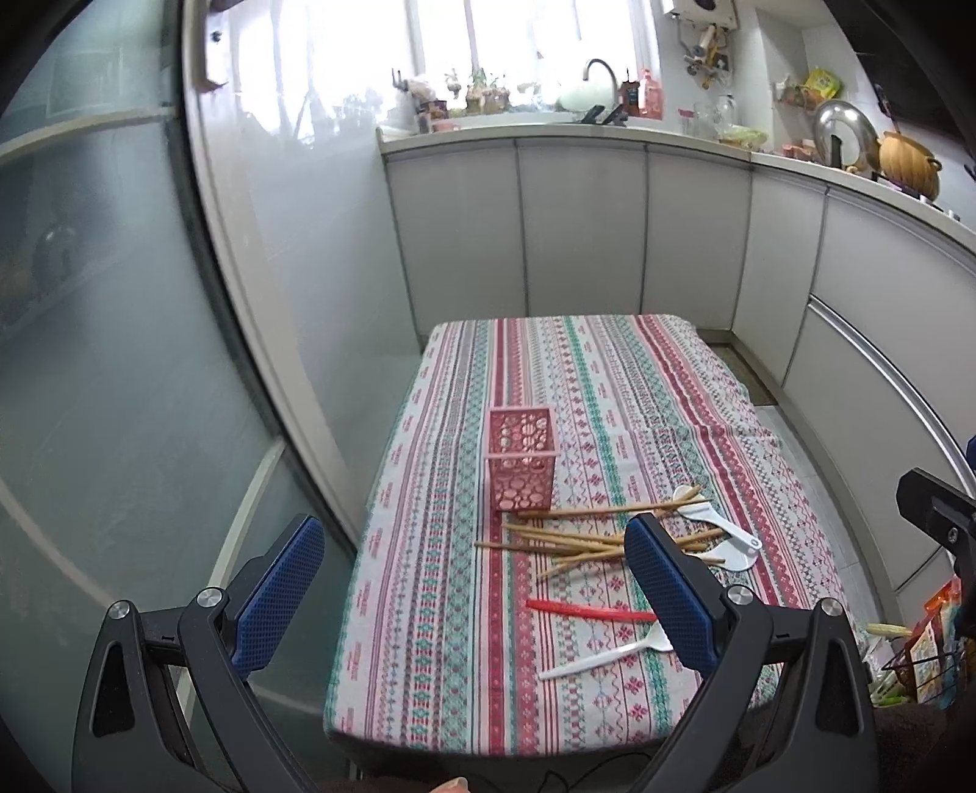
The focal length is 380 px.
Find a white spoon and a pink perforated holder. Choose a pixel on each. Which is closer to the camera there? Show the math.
White spoon: at (656, 640), depth ≈ 28.1 cm
Pink perforated holder: at (520, 458), depth ≈ 37.3 cm
Compare the depths: 28.1 < 37.3
Closer: white spoon
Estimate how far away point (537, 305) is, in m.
1.22
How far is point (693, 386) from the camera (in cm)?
58.1
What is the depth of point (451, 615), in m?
0.34
